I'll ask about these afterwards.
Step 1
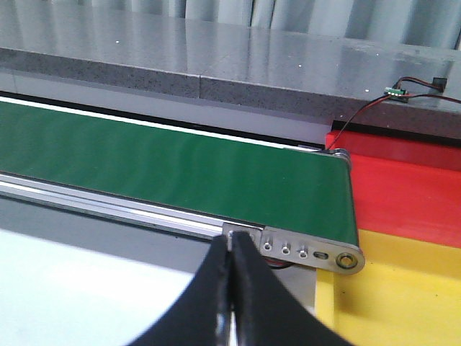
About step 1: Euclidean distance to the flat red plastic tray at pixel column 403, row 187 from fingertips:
447 millimeters
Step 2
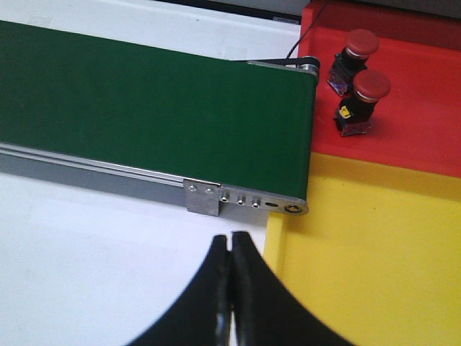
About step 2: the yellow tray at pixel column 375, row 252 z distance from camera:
361 millimeters
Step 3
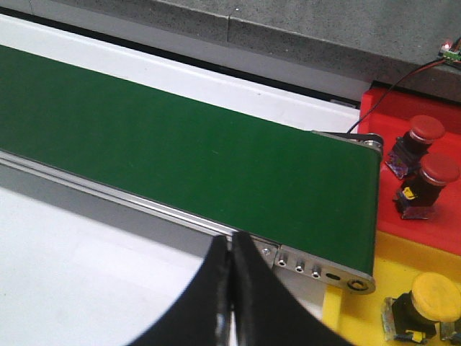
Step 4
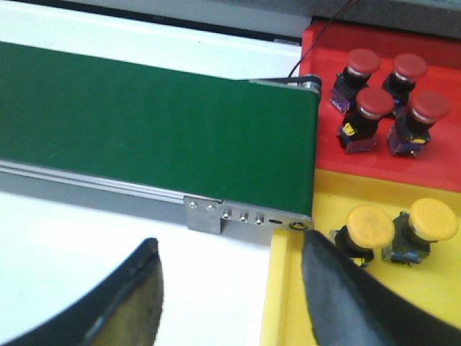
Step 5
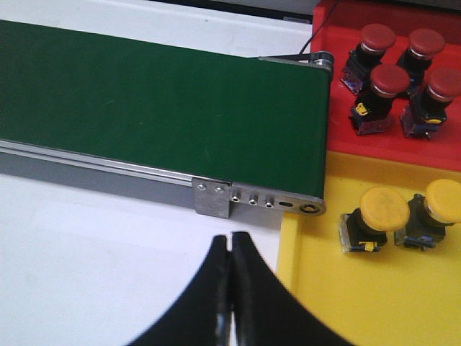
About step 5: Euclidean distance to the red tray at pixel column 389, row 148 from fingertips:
337 millimeters
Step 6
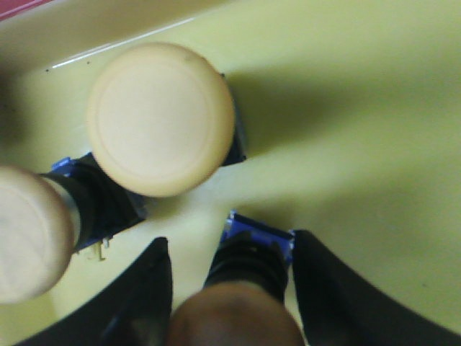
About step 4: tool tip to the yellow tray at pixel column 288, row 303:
233 millimeters
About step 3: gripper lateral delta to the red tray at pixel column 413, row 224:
right: 204 millimeters
